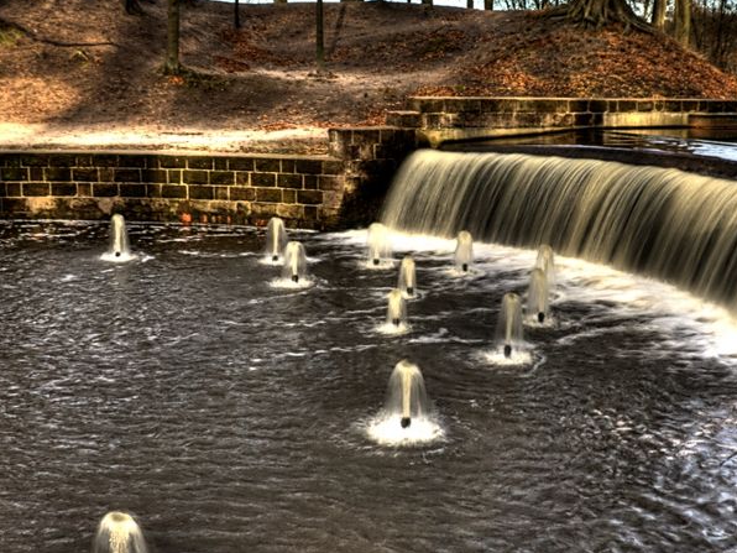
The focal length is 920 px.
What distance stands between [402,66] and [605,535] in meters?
24.4

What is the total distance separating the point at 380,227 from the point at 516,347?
4450 mm

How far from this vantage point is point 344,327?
8535mm

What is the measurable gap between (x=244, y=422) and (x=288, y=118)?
15.4 metres

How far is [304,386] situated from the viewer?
6.93 m

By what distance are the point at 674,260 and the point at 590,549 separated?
587 centimetres

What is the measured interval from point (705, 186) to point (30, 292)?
744 cm

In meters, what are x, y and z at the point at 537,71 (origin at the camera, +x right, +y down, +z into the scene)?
(4.08, -4.96, 21.79)

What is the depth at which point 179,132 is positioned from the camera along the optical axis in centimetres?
1963

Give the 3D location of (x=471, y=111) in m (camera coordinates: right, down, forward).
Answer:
(1.78, -2.83, 15.61)

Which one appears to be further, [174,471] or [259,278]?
[259,278]

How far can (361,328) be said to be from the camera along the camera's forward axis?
849cm

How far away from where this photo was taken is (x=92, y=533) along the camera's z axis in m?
4.95

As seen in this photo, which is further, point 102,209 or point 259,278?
point 102,209

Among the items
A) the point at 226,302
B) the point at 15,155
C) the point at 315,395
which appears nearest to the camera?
the point at 315,395

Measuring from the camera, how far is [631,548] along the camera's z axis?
4.53 metres

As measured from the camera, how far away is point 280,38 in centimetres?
3153

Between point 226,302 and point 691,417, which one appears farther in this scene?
point 226,302

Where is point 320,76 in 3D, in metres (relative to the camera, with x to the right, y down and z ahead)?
(-1.29, -5.52, 25.35)

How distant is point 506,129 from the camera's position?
16.2 m

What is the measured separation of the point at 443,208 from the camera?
1340cm

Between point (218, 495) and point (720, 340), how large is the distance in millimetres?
4659

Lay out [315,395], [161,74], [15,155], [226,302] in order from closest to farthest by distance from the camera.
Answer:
[315,395], [226,302], [15,155], [161,74]
